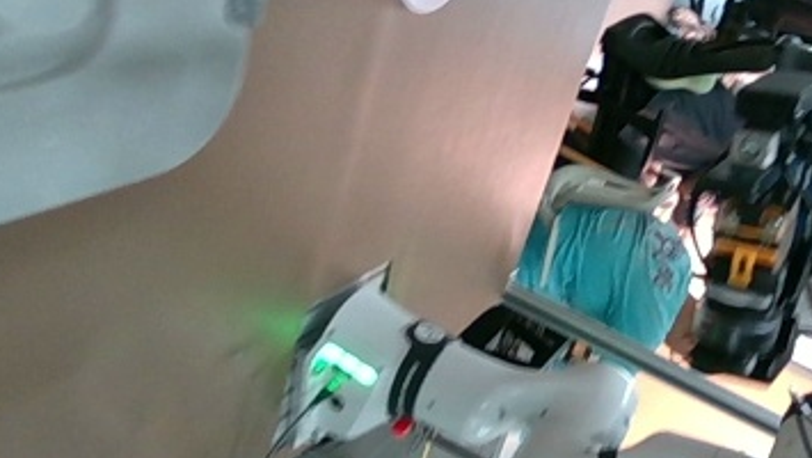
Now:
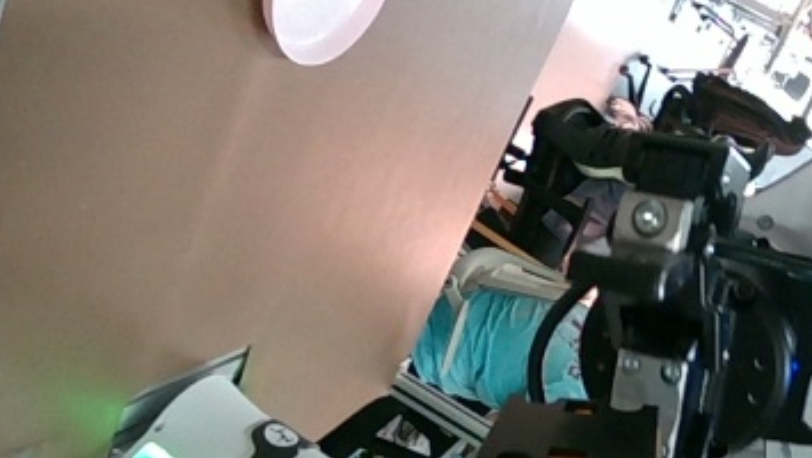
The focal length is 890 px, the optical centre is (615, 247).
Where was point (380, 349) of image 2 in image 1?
[492, 261]
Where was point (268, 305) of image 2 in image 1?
[402, 225]
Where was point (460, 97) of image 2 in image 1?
[546, 25]
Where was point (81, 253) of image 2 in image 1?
[269, 187]
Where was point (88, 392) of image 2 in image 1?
[277, 304]
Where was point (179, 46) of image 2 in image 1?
[330, 8]
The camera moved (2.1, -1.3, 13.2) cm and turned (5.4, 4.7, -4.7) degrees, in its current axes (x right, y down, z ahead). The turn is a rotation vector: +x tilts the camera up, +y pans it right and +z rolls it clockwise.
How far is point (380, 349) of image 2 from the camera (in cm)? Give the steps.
In image 1: (492, 261)
Lens distortion: small
Corrected for the turn = (492, 261) rotated by (-5.4, -4.7, 4.7) degrees = (411, 333)
Disparity in x = 411 − 380 = 31 px
Pixels from centre = 411 − 615 = -204 px
Depth = (focal length × move right − pixels from centre × move ahead) / disparity = (890 × 2.1 − (-204) × 13.2) / 31 = (1869 − (-2692.8)) / 31 = 4561.8 / 31 = 147.2 cm
